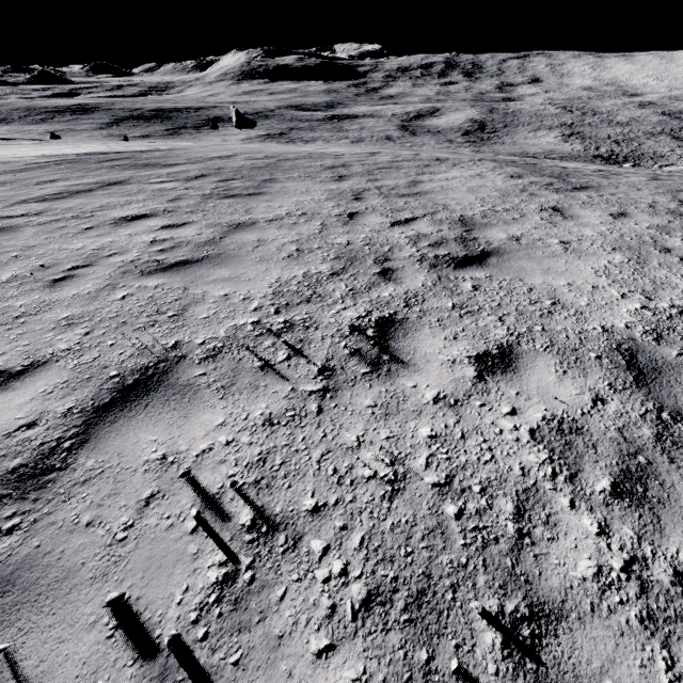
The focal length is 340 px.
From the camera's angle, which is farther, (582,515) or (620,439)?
(620,439)

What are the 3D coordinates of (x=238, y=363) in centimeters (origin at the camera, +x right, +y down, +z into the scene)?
(-89, 19, 296)

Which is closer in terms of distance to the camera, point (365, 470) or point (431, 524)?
point (431, 524)

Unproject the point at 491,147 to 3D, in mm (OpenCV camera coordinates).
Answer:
(26673, -34457, 60750)

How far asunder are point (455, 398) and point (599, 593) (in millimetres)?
1291

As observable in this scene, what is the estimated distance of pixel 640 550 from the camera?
1.70 meters

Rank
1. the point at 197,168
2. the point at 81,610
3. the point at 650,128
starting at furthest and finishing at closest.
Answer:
1. the point at 650,128
2. the point at 197,168
3. the point at 81,610

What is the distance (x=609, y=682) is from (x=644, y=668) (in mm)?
164

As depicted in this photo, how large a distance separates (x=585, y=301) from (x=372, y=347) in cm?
255

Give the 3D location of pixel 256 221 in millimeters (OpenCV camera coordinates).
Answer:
(-1585, -2243, 6379)

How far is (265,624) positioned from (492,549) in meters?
1.13

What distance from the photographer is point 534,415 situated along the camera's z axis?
2.43 meters

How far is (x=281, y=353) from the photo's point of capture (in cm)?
306

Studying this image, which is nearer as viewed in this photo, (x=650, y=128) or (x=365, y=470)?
(x=365, y=470)

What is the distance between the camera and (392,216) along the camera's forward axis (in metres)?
6.68

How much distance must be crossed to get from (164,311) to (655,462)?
4.29 m

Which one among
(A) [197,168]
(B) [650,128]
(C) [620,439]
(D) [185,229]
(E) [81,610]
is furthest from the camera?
(B) [650,128]

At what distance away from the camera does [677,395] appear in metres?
2.58

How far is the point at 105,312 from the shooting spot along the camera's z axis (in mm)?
3664

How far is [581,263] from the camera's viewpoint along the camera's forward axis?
183 inches

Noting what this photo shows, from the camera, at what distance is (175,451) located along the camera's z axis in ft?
7.24

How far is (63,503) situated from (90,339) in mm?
1805

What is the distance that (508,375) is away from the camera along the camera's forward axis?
2795 millimetres
